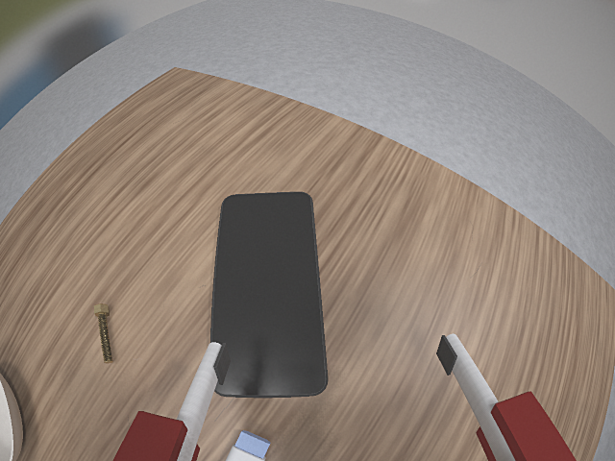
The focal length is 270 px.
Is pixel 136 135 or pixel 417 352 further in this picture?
pixel 136 135

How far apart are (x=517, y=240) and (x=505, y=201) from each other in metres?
1.443

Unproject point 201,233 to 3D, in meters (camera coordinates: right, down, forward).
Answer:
(-0.088, 0.003, 0.215)

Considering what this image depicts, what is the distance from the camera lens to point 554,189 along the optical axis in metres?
1.395

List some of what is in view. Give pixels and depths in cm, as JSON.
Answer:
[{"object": "phone", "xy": [269, 297], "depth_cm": 18.2}, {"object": "bolt", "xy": [104, 328], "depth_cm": 16.0}]

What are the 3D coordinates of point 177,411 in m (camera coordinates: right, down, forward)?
(-0.090, 0.125, 0.144)

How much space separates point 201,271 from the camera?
0.650 ft

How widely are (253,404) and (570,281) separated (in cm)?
33.5

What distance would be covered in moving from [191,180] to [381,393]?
0.243 meters

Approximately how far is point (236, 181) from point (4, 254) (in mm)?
331

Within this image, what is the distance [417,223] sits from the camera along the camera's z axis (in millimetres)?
227

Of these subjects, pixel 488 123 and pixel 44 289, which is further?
pixel 488 123

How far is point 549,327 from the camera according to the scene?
0.575 ft

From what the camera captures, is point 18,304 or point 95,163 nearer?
point 18,304

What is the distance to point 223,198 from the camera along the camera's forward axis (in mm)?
234

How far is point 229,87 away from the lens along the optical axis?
1.084 ft

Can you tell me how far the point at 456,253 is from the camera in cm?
21.3

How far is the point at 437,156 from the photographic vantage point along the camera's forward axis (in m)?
1.436
